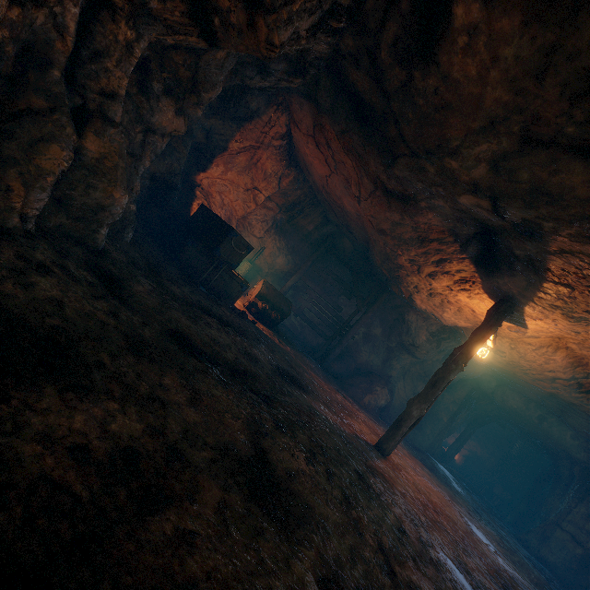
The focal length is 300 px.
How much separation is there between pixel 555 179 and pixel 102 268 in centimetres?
585

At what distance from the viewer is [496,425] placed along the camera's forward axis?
21.6 metres

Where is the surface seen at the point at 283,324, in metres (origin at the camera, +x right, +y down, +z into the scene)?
(-0.53, 1.33, 13.54)

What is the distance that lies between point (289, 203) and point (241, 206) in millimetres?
2000

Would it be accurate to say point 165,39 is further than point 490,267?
No

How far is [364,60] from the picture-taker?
437 cm

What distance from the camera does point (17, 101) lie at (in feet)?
9.30

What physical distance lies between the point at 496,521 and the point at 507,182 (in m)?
15.2

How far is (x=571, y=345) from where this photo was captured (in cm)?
791

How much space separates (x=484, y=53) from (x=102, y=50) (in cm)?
425

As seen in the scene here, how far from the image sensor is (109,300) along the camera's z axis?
124 inches

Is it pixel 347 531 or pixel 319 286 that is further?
pixel 319 286

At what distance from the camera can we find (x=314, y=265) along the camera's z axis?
1355cm

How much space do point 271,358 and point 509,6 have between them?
6.07 metres

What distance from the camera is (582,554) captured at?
11211mm

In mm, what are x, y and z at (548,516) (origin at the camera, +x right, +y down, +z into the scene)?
(12371, 10839, 14422)

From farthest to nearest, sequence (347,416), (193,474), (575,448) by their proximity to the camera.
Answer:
(575,448), (347,416), (193,474)

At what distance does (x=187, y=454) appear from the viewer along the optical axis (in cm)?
211

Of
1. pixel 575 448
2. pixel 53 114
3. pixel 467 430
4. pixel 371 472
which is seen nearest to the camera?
pixel 53 114

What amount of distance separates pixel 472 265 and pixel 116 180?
25.0 feet

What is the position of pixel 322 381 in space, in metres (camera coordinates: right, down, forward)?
(0.88, 2.77, 9.49)

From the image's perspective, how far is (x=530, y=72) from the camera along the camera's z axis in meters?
2.98

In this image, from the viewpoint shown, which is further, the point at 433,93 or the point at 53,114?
the point at 433,93
